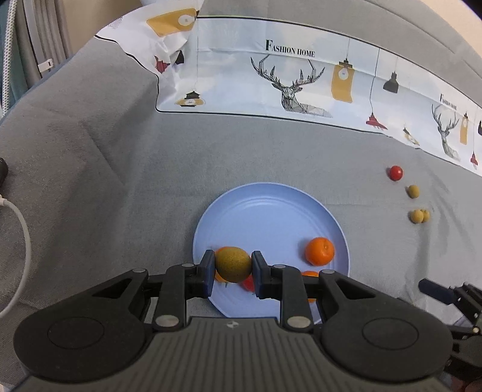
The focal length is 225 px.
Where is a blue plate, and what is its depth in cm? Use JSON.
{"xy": [265, 208], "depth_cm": 30.1}
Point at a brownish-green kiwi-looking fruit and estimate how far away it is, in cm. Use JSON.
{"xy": [233, 264], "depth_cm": 13.0}
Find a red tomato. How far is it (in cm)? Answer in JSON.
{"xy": [395, 172], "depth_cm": 37.0}
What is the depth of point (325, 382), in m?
0.035
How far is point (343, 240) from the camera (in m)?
0.267
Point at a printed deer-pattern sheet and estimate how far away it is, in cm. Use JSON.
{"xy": [301, 78], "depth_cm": 49.3}
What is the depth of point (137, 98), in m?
0.294
